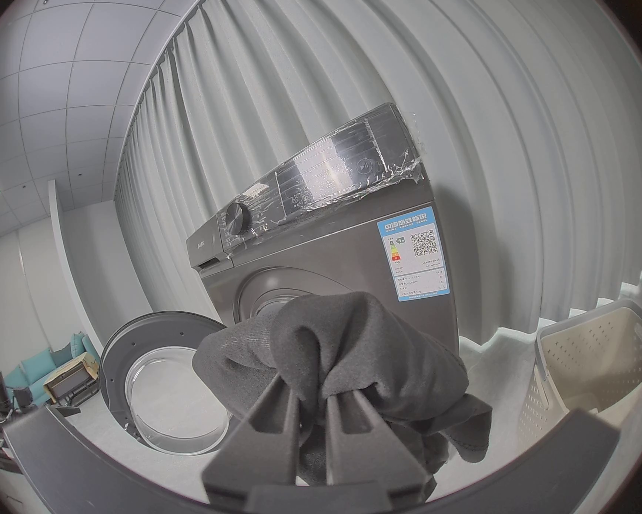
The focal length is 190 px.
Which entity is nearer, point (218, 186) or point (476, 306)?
point (476, 306)

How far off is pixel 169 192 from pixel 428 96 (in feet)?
6.248

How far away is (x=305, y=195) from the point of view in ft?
0.844

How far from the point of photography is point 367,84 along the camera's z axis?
57.3cm

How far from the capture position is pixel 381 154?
0.198 metres

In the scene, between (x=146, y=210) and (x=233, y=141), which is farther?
(x=146, y=210)

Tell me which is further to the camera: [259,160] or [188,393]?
[259,160]

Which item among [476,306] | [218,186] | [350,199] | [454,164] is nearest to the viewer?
[350,199]

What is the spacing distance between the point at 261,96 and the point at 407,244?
1.020 metres

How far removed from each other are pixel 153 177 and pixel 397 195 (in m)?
2.292

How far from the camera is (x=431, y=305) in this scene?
23.2cm

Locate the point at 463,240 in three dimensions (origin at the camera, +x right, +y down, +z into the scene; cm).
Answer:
(54.2, -6.2, 64.0)

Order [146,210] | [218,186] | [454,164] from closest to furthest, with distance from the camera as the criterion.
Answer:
[454,164]
[218,186]
[146,210]

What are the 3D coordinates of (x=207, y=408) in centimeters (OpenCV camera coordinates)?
(-31.1, 42.8, 39.8)

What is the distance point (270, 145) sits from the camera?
878 mm

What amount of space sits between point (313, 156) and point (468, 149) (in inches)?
26.52

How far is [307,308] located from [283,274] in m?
0.282

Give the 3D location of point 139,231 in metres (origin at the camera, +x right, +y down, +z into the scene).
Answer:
(-2.648, -0.383, 2.113)

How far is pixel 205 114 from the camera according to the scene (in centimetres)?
93.8

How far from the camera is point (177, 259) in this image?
1595 millimetres

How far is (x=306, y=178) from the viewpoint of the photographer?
9.96 inches

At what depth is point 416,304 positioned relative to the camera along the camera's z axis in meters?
0.242

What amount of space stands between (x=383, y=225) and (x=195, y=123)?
58.40 inches
